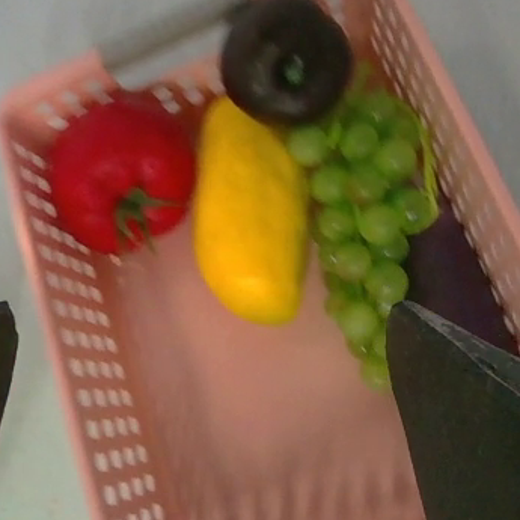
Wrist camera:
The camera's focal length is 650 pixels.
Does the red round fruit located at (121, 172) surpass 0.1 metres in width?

No

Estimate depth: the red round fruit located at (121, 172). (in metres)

~0.325 metres

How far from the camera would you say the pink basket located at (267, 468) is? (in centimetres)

~33.4 centimetres

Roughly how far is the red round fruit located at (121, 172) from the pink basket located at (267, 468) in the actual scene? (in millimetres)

~169 millimetres

